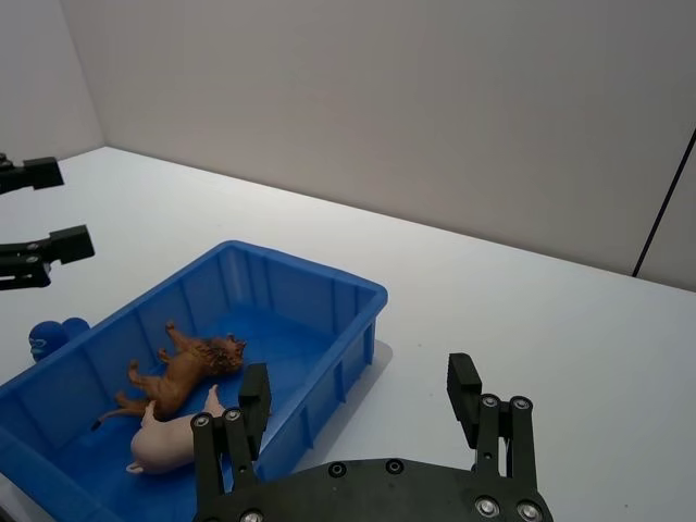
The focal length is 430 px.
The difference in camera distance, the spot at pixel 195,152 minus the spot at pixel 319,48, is 21.2 centimeters.
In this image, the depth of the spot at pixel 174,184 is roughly 70.2 centimeters.
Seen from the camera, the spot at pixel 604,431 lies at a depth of 32.3 centimeters.
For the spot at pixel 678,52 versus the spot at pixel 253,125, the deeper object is the spot at pixel 253,125.
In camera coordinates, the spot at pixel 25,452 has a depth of 23.6 centimeters.
